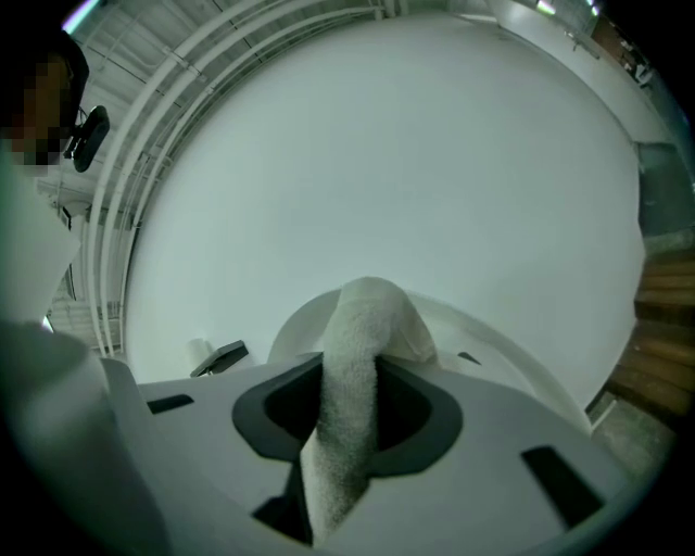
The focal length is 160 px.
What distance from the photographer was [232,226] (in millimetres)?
453

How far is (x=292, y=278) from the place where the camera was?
0.392 meters

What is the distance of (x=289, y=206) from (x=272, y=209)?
59 millimetres

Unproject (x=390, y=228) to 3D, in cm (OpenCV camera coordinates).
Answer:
(9.1, -9.9, 33.9)

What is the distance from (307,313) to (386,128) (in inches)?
19.31

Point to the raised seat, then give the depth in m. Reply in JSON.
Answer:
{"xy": [489, 338], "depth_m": 0.141}

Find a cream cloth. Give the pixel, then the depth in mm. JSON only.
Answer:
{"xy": [353, 359], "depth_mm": 80}

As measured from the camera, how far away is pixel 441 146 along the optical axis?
0.313m

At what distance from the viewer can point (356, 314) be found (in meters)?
0.094

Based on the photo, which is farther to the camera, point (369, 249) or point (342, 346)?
point (369, 249)

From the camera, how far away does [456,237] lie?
0.999 feet

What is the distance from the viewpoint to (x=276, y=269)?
40.4 cm

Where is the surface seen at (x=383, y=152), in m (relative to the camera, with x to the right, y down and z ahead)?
(0.089, -0.303, 0.347)

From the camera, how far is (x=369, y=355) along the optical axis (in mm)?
85

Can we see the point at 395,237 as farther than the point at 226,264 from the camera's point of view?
No

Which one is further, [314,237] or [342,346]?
[314,237]

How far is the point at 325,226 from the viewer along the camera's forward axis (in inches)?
14.76

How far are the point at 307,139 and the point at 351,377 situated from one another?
0.576m

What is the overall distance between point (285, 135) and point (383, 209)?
436 millimetres
